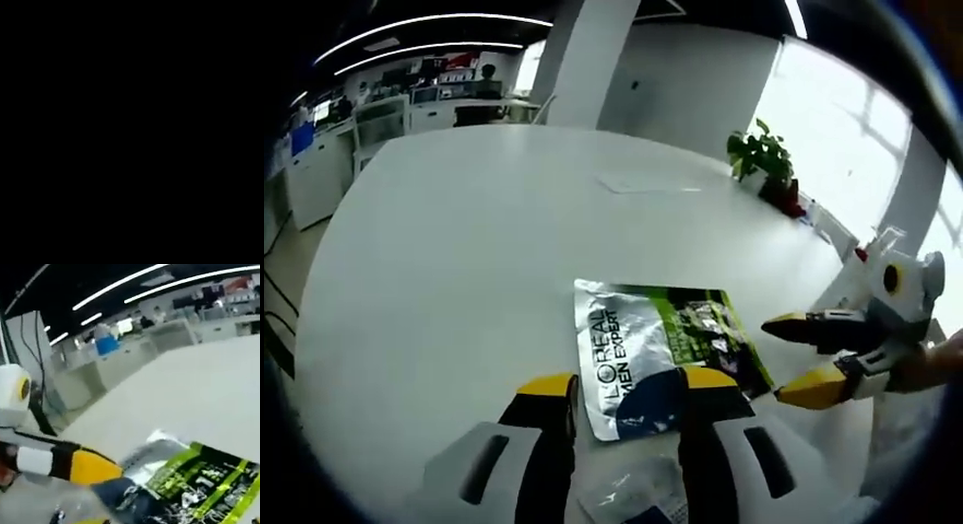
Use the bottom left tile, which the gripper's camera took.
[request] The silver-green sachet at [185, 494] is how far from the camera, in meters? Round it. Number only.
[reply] 0.15
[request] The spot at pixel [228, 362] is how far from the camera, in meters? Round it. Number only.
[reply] 0.47
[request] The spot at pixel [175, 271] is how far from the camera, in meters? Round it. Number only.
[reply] 4.26
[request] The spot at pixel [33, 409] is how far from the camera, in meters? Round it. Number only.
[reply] 0.54
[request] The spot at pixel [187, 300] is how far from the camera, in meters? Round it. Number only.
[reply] 4.49
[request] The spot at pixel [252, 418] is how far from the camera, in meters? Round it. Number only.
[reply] 0.21
